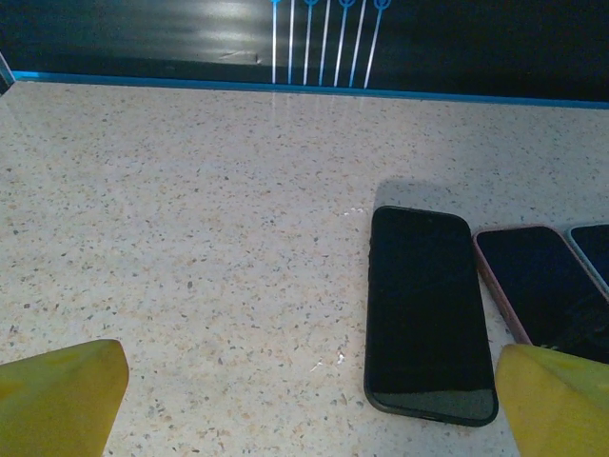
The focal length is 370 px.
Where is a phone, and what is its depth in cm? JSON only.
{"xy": [428, 366], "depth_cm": 21.3}
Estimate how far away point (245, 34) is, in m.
0.409
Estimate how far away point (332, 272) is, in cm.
26.1
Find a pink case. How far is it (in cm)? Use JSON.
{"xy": [498, 294], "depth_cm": 25.1}
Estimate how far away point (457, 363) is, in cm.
21.5
